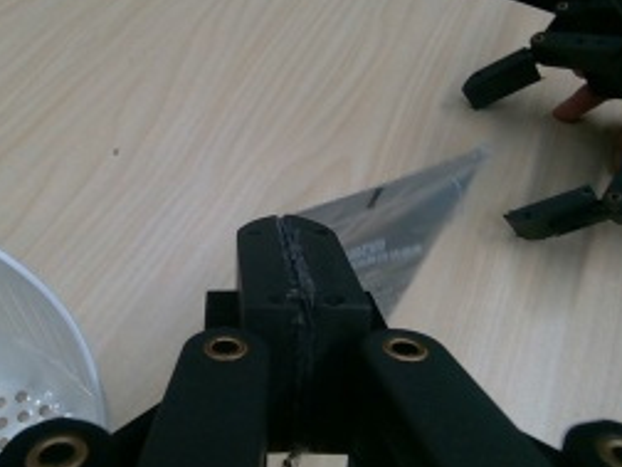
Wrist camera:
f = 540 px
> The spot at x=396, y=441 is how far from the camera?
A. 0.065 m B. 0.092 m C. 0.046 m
A
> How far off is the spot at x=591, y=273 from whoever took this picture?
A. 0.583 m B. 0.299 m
B
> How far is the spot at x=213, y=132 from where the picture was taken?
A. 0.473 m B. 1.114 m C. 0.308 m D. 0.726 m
C
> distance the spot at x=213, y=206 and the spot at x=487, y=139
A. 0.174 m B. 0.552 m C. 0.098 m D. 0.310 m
A
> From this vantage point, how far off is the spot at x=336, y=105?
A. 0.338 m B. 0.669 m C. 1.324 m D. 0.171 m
A
